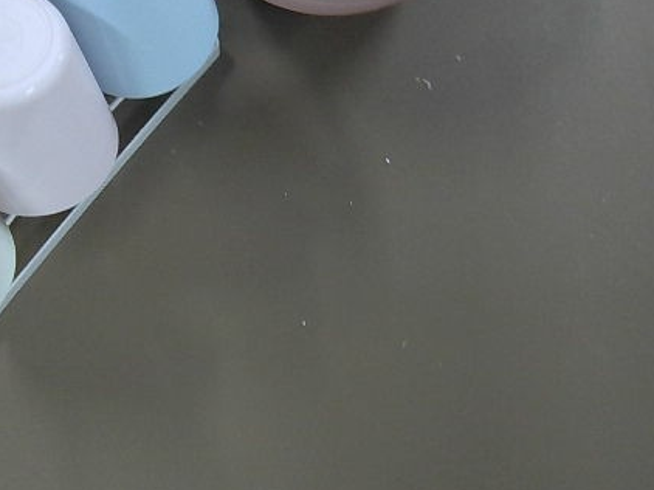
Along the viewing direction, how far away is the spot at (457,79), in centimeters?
45 cm
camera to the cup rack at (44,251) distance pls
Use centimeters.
40 cm
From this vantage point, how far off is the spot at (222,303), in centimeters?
41 cm
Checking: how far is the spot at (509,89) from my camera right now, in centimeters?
46 cm
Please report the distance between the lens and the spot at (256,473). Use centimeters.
40 cm
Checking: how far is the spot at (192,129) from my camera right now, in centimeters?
43 cm
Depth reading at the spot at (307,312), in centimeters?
42 cm
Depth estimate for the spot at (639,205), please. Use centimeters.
45 cm
